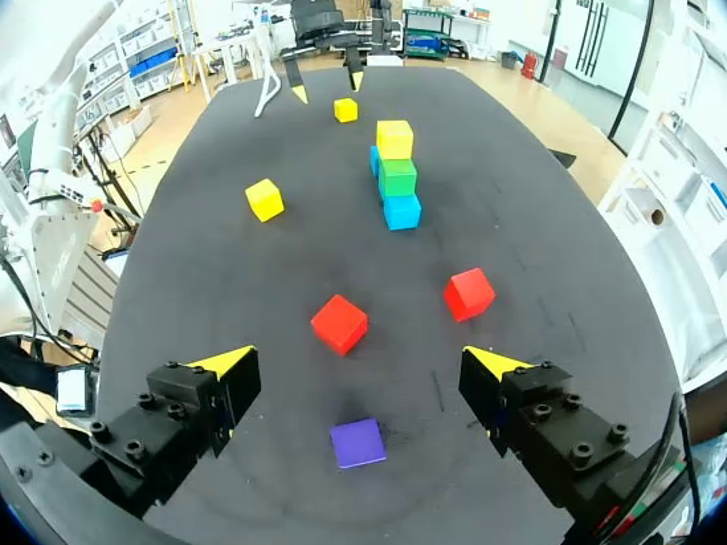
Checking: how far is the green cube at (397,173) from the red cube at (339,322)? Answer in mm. Around 147 mm, point to point.
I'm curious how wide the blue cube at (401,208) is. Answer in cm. Somewhere near 3.6 cm.
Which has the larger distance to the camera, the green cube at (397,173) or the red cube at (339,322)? The more distant is the green cube.
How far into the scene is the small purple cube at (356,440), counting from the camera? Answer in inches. I'd say 5.8 in.
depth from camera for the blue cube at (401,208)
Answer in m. 0.270 m.
